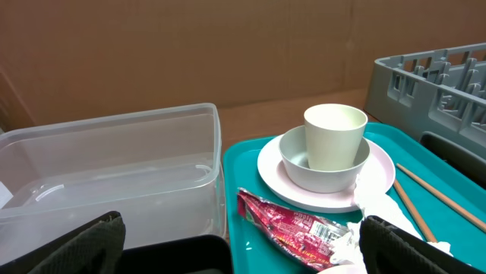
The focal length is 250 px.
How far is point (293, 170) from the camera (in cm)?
32.2
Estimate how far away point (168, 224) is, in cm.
25.7
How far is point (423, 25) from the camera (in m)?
0.57
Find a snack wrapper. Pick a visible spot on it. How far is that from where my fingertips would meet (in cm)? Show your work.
Where the fingertips would meet: at (241, 225), depth: about 9.5 cm
Snack wrapper: at (292, 225), depth: about 26.7 cm
Forward = object depth - fingertip depth = 26.7 - 9.5 = 17.2 cm
Right of the fingertips: about 5.4 cm
Down from the fingertips: about 6.1 cm
Distance = sqrt(forward^2 + right^2 + down^2) = sqrt(17.2^2 + 5.4^2 + 6.1^2) = 19.0 cm
